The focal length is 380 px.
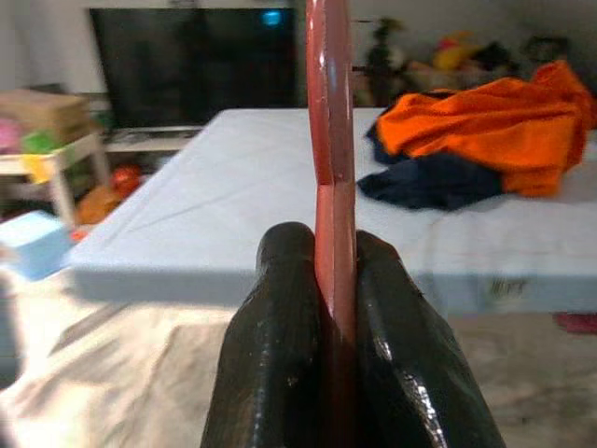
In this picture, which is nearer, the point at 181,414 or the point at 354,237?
the point at 354,237

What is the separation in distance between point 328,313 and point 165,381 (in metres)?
1.17

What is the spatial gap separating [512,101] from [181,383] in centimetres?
104.7

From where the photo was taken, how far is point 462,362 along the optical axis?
0.191ft

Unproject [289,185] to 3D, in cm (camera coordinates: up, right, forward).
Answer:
(5.0, -1.5, 51.1)

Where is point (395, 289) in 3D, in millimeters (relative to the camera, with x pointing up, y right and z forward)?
(-12, 17, 66)

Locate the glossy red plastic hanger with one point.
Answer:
(333, 140)

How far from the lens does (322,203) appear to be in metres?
0.08

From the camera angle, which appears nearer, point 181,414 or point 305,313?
point 305,313

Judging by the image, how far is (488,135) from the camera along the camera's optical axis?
0.47m

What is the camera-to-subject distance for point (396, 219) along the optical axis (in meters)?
0.41

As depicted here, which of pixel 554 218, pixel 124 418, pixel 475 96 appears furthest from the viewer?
pixel 124 418

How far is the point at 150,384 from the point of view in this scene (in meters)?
1.07

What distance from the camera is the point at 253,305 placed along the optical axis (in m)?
0.06

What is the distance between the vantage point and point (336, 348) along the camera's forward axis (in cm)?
6.6

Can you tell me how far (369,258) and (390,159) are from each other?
0.50m

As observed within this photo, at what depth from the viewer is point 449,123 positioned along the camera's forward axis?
48.8 centimetres

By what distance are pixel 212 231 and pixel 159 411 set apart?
2.701 feet
